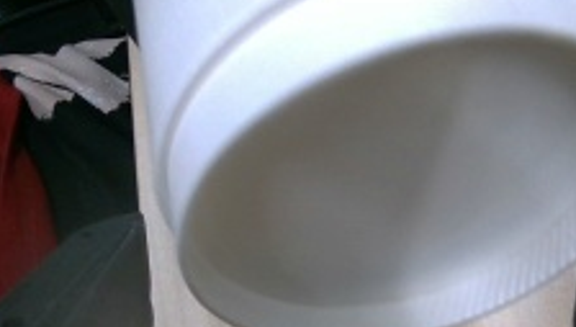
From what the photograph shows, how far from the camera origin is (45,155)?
11.65 inches

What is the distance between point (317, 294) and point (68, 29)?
1.265 ft

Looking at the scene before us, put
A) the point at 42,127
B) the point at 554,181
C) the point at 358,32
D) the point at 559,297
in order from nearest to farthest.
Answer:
1. the point at 358,32
2. the point at 554,181
3. the point at 559,297
4. the point at 42,127

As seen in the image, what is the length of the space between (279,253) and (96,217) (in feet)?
0.774

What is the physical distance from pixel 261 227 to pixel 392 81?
2.2 centimetres

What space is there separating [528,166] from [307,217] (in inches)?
1.01

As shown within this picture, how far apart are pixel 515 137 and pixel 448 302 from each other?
1.05 inches

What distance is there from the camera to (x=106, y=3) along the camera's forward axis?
103 millimetres

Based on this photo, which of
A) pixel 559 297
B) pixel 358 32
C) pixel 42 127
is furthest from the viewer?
pixel 42 127

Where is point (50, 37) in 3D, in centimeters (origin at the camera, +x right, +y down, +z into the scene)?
(-16.7, -8.8, 40.8)

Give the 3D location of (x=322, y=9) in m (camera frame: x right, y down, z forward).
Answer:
(0.003, -0.011, 0.042)

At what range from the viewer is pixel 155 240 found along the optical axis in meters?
0.196

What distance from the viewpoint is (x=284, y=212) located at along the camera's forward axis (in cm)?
6.2

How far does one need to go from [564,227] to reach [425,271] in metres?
0.018

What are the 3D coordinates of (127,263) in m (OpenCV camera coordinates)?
(-0.028, 0.018, 0.098)

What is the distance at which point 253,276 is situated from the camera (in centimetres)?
6.7

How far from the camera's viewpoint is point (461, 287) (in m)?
0.074

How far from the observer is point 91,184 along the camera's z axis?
289mm

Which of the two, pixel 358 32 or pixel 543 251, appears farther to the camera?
pixel 543 251

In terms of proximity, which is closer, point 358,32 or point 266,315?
point 358,32

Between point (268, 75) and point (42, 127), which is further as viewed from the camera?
point (42, 127)

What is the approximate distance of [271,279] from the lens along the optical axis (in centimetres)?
6.8

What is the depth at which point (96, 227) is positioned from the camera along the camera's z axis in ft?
0.343
